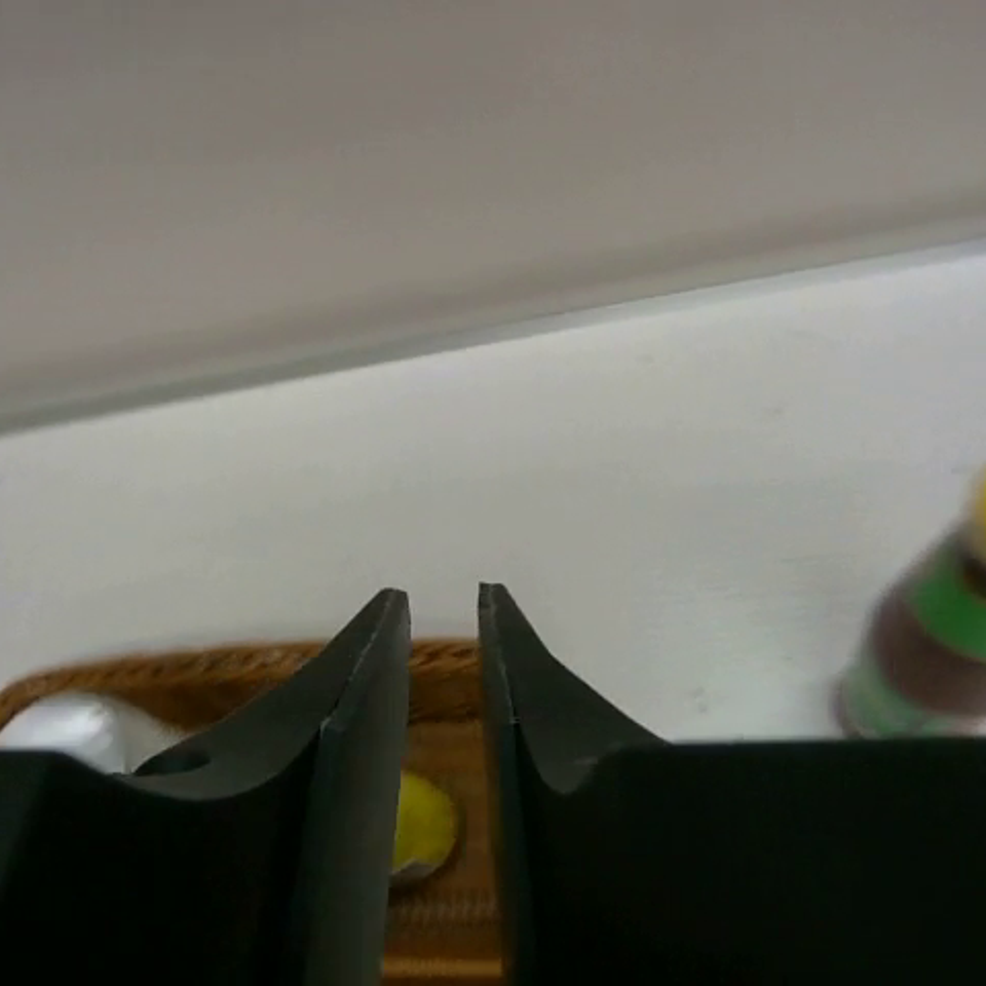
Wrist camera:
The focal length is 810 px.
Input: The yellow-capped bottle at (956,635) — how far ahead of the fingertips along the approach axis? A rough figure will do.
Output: Roughly 4 cm.
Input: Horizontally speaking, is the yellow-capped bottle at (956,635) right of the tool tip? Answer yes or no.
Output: Yes.
